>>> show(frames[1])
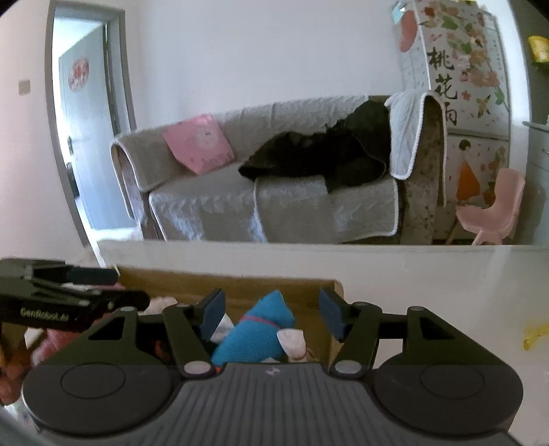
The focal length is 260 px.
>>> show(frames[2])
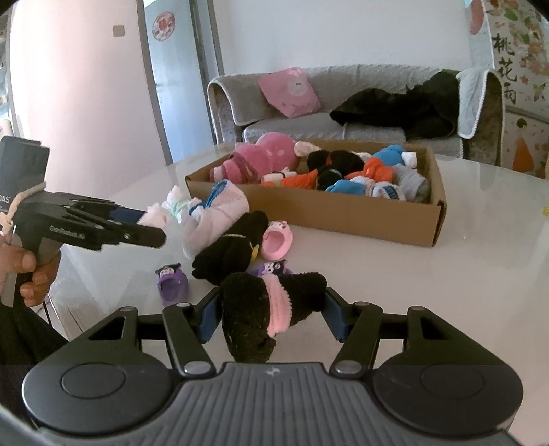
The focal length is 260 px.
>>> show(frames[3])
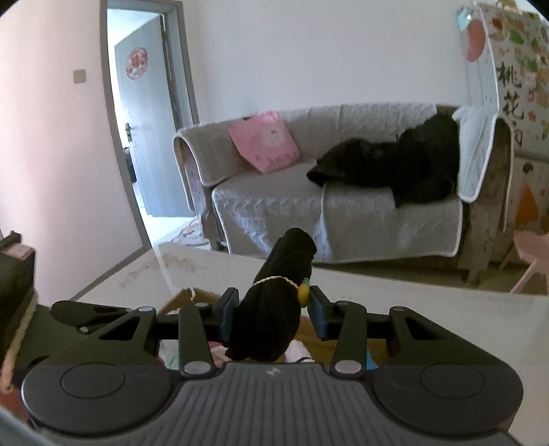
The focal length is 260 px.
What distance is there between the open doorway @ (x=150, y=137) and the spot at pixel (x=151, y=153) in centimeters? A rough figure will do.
15 cm.
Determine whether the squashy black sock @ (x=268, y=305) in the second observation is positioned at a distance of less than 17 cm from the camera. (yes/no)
Yes.
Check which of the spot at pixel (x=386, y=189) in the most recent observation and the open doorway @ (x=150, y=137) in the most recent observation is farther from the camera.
The open doorway @ (x=150, y=137) in the most recent observation.
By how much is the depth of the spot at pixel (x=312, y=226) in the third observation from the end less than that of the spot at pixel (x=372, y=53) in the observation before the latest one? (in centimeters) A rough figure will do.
29 cm.
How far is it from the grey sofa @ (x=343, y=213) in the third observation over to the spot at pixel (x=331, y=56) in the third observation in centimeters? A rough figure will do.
107 cm.
